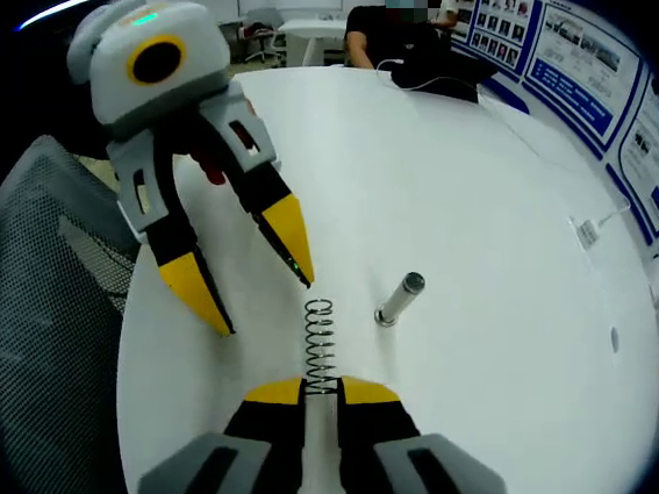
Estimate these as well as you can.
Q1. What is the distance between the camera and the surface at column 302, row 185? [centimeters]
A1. 23.0 centimetres

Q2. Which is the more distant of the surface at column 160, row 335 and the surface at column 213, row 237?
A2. the surface at column 213, row 237

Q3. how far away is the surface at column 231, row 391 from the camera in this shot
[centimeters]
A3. 12.9 centimetres

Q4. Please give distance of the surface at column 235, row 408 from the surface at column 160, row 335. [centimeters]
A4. 7.9 centimetres

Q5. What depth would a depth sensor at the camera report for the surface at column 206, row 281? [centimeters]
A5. 10.8 centimetres

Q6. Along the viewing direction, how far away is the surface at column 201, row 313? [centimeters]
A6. 10.6 centimetres

